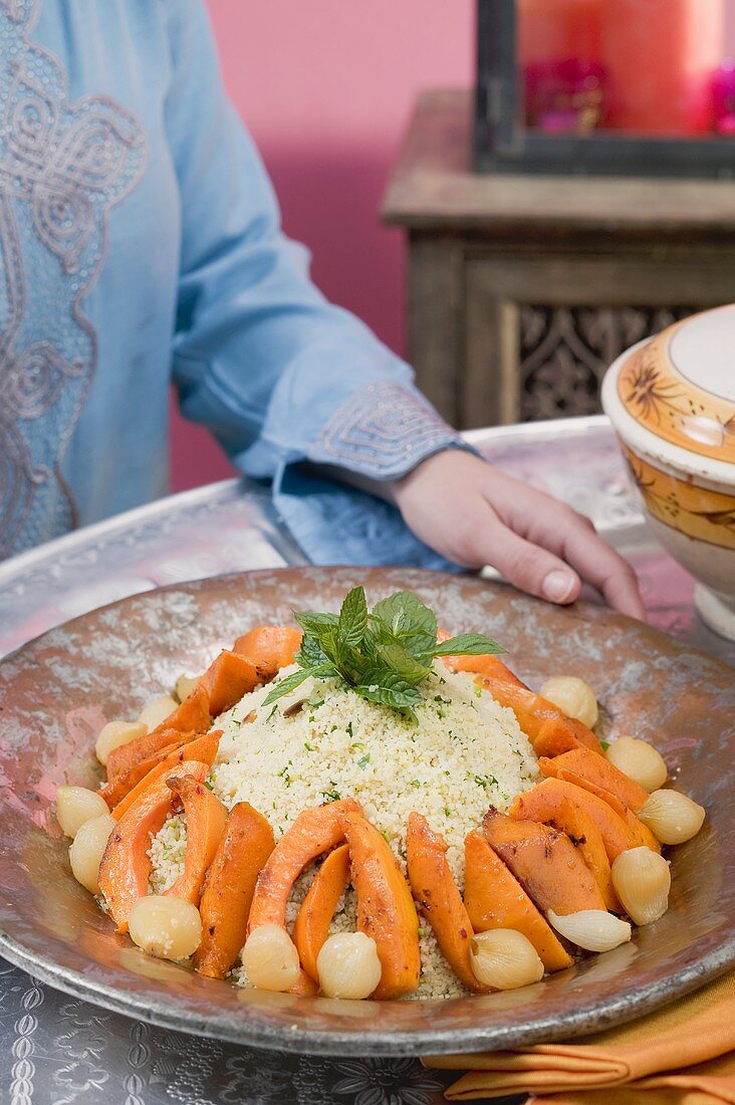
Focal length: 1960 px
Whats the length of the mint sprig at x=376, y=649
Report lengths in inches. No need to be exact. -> 4 inches
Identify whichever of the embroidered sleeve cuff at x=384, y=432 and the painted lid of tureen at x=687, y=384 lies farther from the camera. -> the embroidered sleeve cuff
